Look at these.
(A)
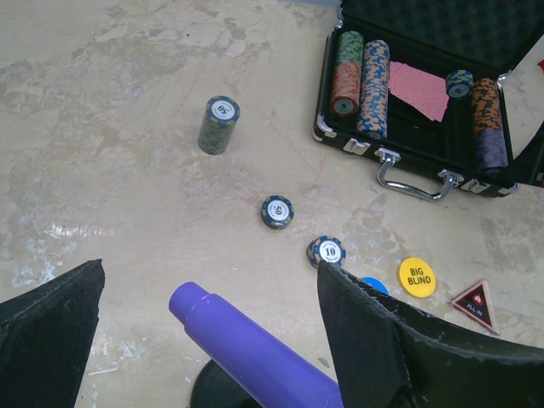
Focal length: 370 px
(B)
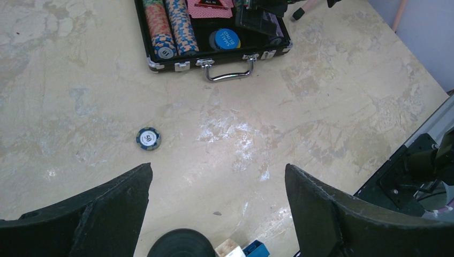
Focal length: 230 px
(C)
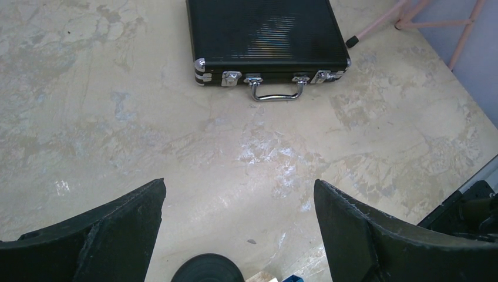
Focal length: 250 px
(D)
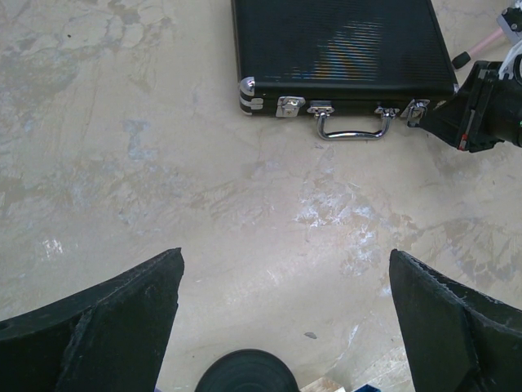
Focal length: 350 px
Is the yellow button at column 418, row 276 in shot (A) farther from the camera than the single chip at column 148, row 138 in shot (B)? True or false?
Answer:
True.
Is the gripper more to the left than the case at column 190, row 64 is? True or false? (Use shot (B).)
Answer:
False.
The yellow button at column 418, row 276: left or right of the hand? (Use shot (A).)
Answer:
right
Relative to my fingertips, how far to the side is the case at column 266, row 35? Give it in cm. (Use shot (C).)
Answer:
3 to the right
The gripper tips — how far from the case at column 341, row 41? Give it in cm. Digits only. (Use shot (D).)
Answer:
39
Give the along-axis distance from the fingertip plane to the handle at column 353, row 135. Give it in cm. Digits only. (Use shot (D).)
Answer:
30
